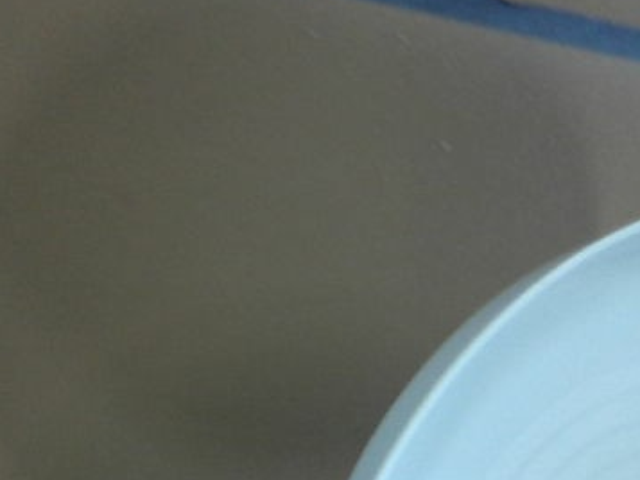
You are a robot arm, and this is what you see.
### How far does the point at (76, 176) lie from the point of view of this shot in cm? Answer in JSON.
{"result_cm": 20.4}

### Quick one: how much further out is the point at (259, 396) than the point at (533, 289) in cm? Answer in JSON.
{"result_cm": 6.8}

### The point at (474, 47) — depth in cm? Answer in JSON.
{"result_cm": 24.6}

### How far would I have to move to get from the point at (259, 396) to the point at (474, 47) in a straight line in cm? Answer in JSON.
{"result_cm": 11.8}

### distance from camera to the point at (52, 276) in cm? Answer in JSON.
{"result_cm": 20.6}

### camera to the point at (268, 441) distance pls
In cm, please. Answer in JSON.
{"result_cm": 24.2}

